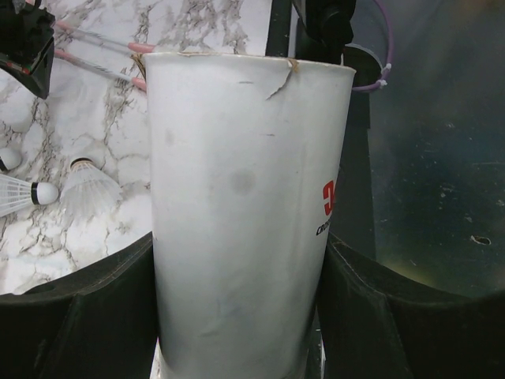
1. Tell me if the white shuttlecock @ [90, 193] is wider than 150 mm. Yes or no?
No
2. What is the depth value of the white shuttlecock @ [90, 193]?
374 mm
